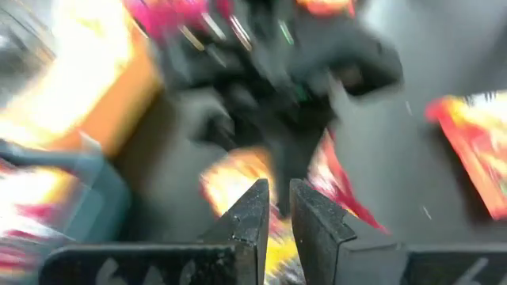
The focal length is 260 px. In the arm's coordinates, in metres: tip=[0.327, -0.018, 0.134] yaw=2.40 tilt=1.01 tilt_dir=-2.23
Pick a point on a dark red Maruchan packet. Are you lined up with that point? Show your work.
Dark red Maruchan packet: at (470, 115)
Going straight down, the gripper lands at: (290, 264)
Offset right in the image ≈ 0.174 m
Offset up in the image ≈ 0.111 m
Image right, in the arm's axes = (cos(yaw), sin(yaw)) = (cos(2.40), sin(2.40)) = (-0.737, 0.675)
Image up, in the arm's axes = (-sin(yaw), cos(yaw)) = (-0.675, -0.737)
Move = offset right × image right + offset up × image up = 0.174 × (-0.737, 0.675) + 0.111 × (-0.675, -0.737) = (-0.203, 0.036) m
Goal = tip + move = (0.327, -0.018) + (-0.203, 0.036) = (0.124, 0.018) m
Length of the move = √((-0.203)² + 0.036²) = 0.206 m
Lined up (within 0.02 m)? 0.206 ≥ 0.02, so no
